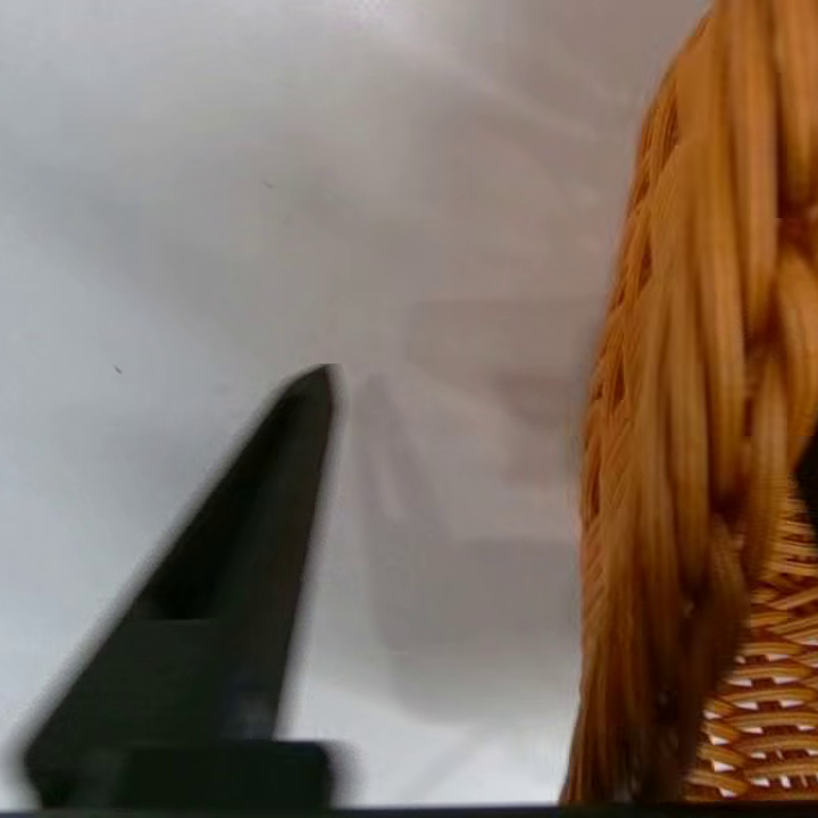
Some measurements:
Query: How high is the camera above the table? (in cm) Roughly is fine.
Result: 15cm.
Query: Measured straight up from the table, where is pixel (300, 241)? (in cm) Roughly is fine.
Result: 0cm.
